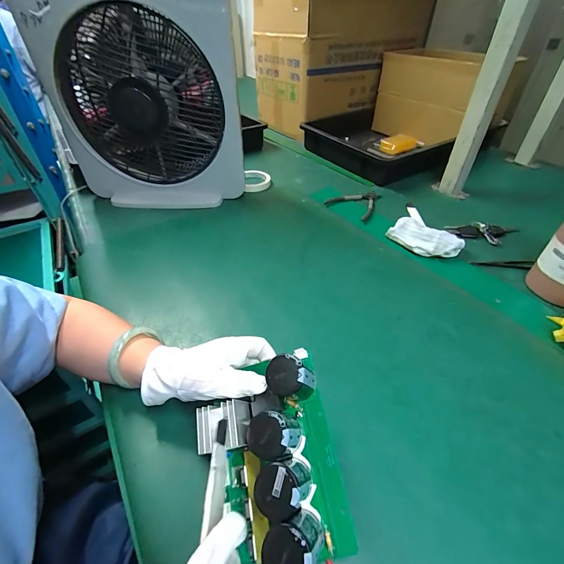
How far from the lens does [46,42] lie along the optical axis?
51.8 centimetres

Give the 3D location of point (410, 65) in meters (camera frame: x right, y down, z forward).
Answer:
(0.381, -0.648, 0.876)

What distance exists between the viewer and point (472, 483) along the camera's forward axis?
1.024 feet

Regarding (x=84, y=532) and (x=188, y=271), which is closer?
(x=84, y=532)

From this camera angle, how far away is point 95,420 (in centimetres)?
68.8

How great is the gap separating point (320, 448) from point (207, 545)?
0.121 meters

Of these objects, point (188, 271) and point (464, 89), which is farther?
point (464, 89)

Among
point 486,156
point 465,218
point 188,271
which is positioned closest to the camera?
point 188,271

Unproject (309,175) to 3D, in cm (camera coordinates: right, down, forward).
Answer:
(7.6, -29.9, 82.8)

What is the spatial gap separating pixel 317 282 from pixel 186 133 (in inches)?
15.94

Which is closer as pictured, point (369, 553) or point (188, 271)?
point (369, 553)

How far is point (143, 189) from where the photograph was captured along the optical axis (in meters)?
0.686

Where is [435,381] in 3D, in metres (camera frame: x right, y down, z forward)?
(0.191, 0.122, 0.387)

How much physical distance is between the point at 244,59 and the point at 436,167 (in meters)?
1.565

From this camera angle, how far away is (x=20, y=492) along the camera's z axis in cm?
25.8

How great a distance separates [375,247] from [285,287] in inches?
8.11

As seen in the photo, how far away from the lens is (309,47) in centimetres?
80.0

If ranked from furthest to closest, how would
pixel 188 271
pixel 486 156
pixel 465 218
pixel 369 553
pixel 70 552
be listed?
pixel 486 156 → pixel 465 218 → pixel 188 271 → pixel 70 552 → pixel 369 553

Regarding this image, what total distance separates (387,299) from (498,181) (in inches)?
23.22

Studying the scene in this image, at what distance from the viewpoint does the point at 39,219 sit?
82.3 cm

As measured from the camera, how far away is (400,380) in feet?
1.284

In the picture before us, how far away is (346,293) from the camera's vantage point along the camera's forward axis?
1.627 feet

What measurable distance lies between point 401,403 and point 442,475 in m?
0.076
